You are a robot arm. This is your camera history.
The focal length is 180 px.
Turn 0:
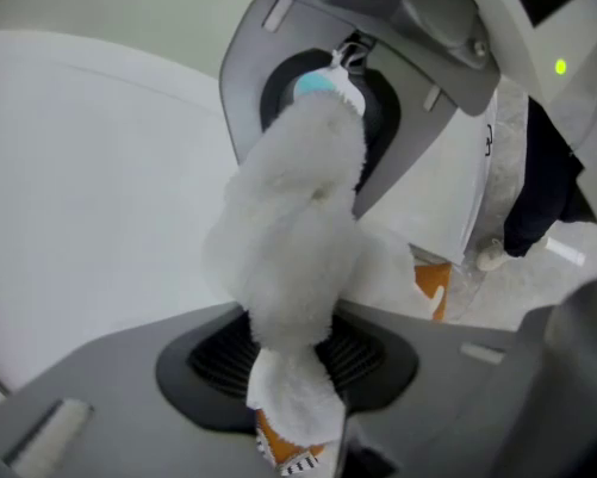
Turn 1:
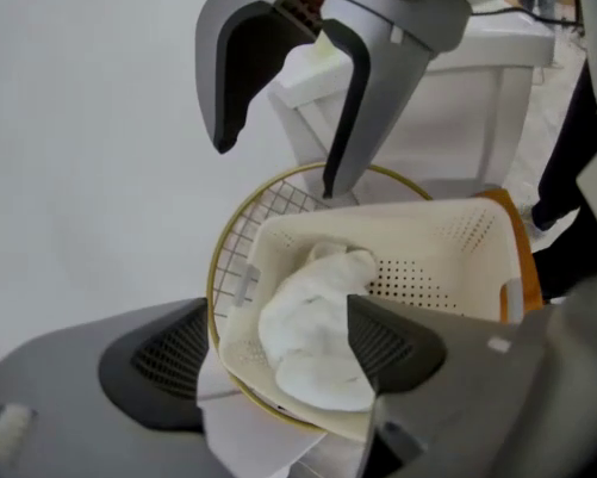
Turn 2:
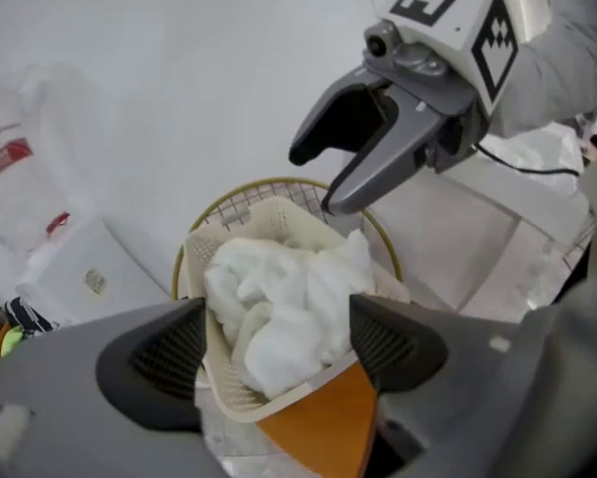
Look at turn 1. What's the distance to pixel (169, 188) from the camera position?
approximately 9.2 inches
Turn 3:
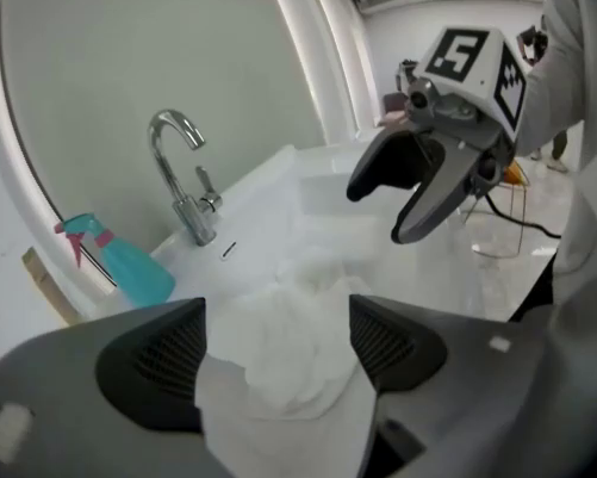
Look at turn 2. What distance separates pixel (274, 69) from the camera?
approximately 11.4 inches
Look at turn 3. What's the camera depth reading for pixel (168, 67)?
approximately 12.0 inches
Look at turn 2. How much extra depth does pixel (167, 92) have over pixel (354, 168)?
approximately 5.3 inches
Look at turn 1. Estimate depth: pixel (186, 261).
approximately 11.3 inches
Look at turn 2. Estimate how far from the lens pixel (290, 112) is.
approximately 14.3 inches
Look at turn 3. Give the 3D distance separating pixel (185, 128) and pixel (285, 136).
approximately 30.5 inches
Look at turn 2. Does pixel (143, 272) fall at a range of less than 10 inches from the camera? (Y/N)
N
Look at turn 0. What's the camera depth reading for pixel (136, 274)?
approximately 17.5 inches
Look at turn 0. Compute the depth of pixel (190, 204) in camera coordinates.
approximately 17.8 inches
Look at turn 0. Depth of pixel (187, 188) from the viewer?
approximately 16.9 inches
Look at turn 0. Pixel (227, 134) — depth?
approximately 16.5 inches
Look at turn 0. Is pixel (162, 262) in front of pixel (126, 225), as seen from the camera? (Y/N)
N
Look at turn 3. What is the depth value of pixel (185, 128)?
approximately 6.7 inches
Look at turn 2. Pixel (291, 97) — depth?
approximately 13.4 inches
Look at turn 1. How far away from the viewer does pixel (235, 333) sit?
approximately 9.1 inches
